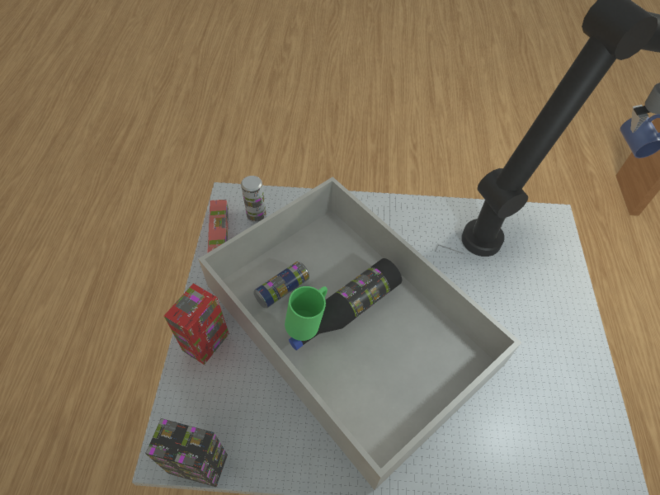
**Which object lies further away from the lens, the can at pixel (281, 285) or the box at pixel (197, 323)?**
When the can at pixel (281, 285) and the box at pixel (197, 323) are compared by camera distance, the farther is the can.

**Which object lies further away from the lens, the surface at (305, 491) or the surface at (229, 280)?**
When the surface at (305, 491) and the surface at (229, 280) are compared by camera distance, the farther is the surface at (229, 280).

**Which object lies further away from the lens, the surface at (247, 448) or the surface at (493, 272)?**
When the surface at (247, 448) and the surface at (493, 272) are compared by camera distance, the farther is the surface at (493, 272).

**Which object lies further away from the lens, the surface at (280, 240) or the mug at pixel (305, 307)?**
When the surface at (280, 240) and the mug at pixel (305, 307) are compared by camera distance, the farther is the surface at (280, 240).

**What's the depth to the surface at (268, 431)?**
The depth at the surface at (268, 431) is 104.0 cm.

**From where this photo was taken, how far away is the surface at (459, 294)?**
The range from the camera to the surface at (459, 294) is 110.1 cm.

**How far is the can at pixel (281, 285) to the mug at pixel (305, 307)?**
Straight-line distance, the can at pixel (281, 285) to the mug at pixel (305, 307): 10.1 cm.

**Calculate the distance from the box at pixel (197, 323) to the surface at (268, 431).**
distance from the box at pixel (197, 323) to the surface at (268, 431) is roughly 26.9 cm

